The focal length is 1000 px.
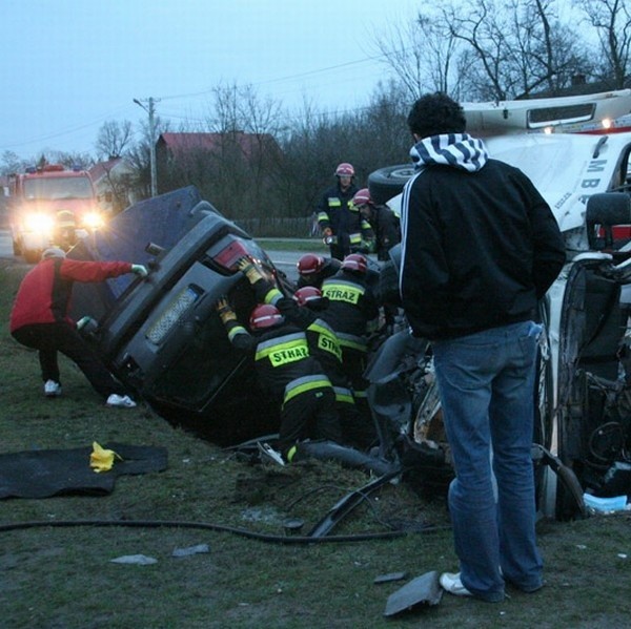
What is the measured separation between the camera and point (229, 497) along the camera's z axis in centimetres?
530

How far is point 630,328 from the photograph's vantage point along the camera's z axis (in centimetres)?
505

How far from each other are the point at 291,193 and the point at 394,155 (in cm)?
582

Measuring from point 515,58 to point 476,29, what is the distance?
1.90m

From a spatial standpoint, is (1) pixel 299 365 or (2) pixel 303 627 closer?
(2) pixel 303 627

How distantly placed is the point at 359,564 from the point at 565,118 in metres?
5.77

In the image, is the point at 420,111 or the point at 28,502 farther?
the point at 28,502

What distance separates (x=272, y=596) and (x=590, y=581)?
121 centimetres

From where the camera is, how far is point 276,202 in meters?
43.1

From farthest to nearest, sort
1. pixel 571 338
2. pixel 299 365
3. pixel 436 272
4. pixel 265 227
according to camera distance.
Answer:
pixel 265 227 > pixel 299 365 > pixel 571 338 > pixel 436 272

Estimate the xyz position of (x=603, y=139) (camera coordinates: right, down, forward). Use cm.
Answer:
(203, -124, 703)

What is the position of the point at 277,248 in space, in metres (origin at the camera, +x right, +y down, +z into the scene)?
(-1.15, -1.98, 29.81)

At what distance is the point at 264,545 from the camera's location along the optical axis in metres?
4.50

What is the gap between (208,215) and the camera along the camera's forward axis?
8.31 m

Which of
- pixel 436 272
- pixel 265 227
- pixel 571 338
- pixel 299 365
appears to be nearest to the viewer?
pixel 436 272

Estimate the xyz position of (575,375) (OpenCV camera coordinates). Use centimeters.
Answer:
(126, 29, 482)

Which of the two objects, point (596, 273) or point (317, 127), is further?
point (317, 127)

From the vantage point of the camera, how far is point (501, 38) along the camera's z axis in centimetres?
3850

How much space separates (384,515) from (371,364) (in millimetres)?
1315

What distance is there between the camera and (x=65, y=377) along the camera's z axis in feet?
32.5

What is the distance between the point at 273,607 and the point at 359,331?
12.6ft

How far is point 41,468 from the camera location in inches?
239

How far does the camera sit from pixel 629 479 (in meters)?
4.84
